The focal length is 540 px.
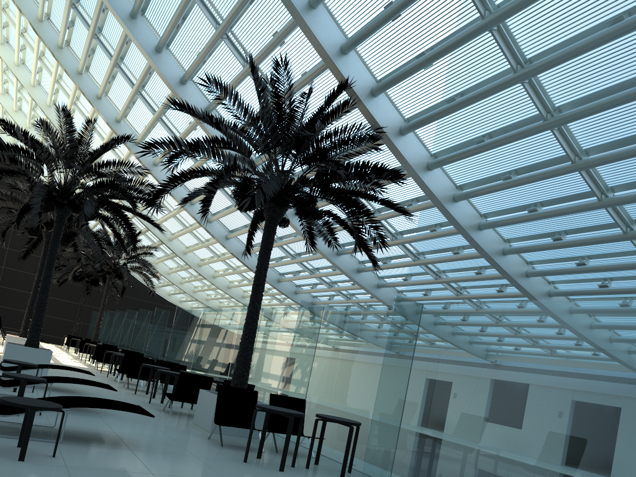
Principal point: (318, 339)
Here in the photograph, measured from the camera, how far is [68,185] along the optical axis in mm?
13769

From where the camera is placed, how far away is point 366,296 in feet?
69.4

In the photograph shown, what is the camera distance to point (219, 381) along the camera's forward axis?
1249 cm

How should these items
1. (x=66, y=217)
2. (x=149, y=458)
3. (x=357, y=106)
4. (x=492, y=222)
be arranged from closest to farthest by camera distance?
(x=149, y=458) < (x=357, y=106) < (x=492, y=222) < (x=66, y=217)

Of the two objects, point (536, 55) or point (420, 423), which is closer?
point (420, 423)

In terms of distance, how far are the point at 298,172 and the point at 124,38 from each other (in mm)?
6114

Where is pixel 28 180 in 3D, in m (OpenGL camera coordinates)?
(-6.99, 3.83, -13.06)

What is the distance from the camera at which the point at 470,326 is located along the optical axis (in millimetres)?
6988

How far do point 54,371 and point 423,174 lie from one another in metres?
11.2

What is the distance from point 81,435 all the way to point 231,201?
13591 mm

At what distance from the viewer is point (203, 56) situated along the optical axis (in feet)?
43.5

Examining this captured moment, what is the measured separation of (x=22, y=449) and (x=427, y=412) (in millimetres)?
4821

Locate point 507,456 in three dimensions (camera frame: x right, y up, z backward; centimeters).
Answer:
(213, -132, -609)

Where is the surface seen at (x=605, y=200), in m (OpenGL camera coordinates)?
(5.14, 2.47, -9.66)

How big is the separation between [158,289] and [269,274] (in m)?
18.2

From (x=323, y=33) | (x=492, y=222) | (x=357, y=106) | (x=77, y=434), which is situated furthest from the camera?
(x=492, y=222)

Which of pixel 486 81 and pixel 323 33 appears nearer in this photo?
pixel 486 81

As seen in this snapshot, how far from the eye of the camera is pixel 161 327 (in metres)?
20.1

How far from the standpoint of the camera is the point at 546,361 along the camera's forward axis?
5911 mm

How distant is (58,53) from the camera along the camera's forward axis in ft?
61.4

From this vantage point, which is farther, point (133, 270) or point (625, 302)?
point (133, 270)

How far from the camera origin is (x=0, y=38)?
2258 cm

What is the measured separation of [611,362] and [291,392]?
589 centimetres
